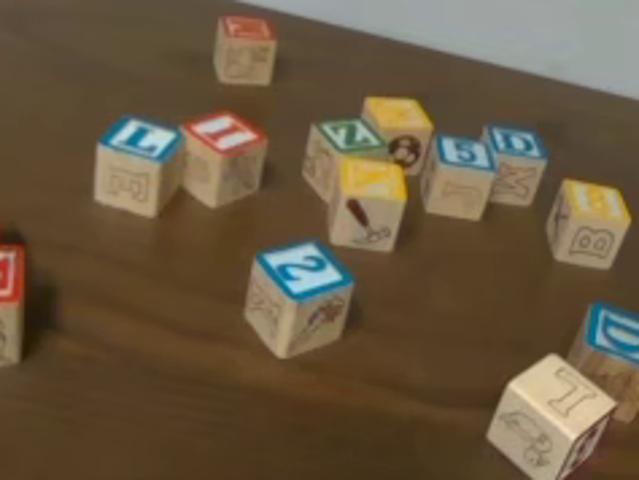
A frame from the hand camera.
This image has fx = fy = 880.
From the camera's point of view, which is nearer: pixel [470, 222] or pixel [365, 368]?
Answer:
Pixel [365, 368], I think.
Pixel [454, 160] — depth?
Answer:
Around 42.5 centimeters.
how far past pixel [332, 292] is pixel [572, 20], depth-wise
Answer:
It's 23.4 centimeters farther away.
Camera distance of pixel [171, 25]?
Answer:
It's roughly 56.2 centimeters from the lens.
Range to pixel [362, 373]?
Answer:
Maybe 34.8 centimeters.
